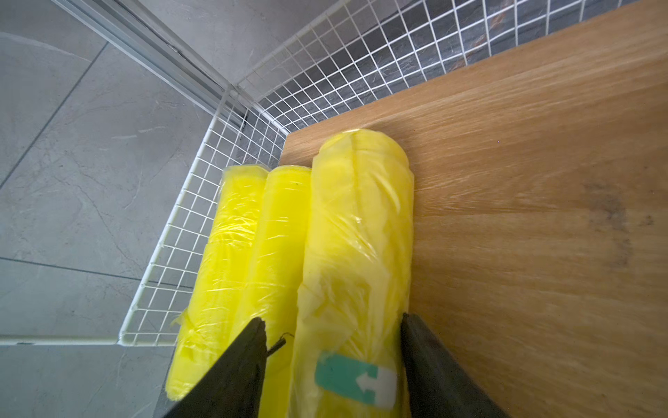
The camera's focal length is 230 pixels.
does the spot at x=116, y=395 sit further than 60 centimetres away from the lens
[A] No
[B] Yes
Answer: [A]
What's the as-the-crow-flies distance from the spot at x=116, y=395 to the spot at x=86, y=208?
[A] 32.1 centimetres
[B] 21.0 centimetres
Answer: [B]
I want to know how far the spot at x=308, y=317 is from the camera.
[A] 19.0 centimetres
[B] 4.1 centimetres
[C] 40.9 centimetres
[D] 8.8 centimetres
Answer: [D]
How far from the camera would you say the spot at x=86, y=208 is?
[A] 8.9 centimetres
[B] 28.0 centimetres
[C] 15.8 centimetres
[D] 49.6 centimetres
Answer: [B]
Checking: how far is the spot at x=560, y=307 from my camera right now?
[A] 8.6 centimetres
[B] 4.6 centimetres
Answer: [A]
